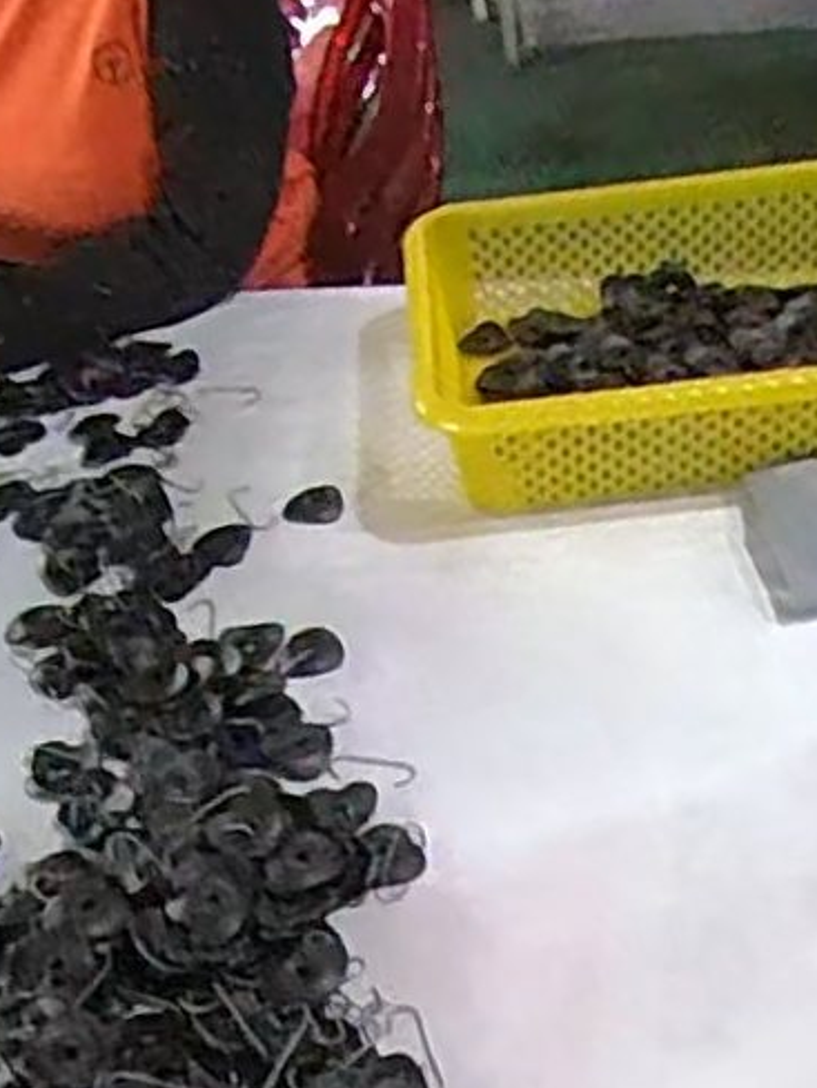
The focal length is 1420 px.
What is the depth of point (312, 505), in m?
0.86
